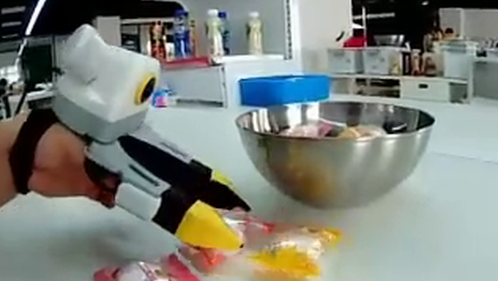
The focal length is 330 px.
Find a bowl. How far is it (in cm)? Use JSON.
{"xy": [328, 172], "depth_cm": 25.8}
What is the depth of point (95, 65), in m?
0.214
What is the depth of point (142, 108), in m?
0.263
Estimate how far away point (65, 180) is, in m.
0.246
